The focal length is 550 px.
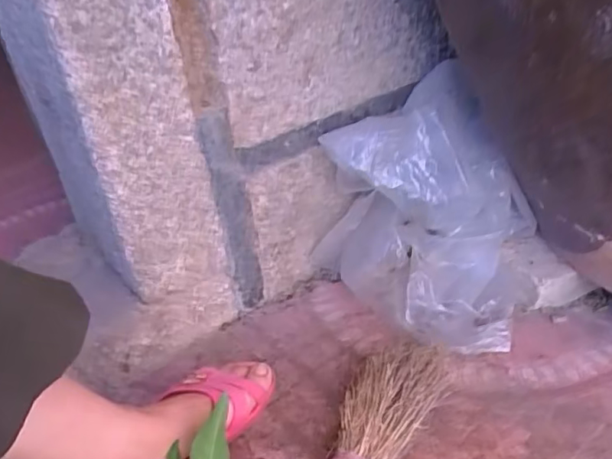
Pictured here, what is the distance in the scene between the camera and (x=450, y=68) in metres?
0.688

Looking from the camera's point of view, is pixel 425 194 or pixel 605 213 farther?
pixel 425 194

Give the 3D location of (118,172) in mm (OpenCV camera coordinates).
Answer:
(-172, -52, 506)

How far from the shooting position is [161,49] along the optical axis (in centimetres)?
49.1

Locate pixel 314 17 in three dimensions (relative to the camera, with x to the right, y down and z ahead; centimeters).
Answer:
(1.0, -23.4, 61.0)

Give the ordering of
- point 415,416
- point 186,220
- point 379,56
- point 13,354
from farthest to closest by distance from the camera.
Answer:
point 379,56 > point 186,220 > point 415,416 > point 13,354

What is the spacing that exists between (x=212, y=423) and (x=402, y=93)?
48.7cm

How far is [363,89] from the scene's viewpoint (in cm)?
69.6

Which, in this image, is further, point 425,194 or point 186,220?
point 425,194

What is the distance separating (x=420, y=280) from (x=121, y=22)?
40.3 centimetres

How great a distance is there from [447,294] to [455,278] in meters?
0.021

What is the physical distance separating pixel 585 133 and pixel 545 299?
25.2cm

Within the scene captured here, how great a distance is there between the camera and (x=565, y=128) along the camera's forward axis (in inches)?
17.51

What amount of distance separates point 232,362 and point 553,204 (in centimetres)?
36.9

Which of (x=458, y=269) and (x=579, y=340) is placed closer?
(x=579, y=340)

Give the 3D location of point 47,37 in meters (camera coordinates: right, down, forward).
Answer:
(-0.209, -0.155, 0.445)

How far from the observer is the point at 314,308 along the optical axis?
2.242 feet

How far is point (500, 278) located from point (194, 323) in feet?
1.166

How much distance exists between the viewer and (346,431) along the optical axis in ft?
1.546

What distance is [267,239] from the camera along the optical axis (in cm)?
66.0

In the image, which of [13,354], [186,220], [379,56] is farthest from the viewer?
[379,56]

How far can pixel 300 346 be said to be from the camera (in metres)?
0.625

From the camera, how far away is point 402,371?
50.9 centimetres
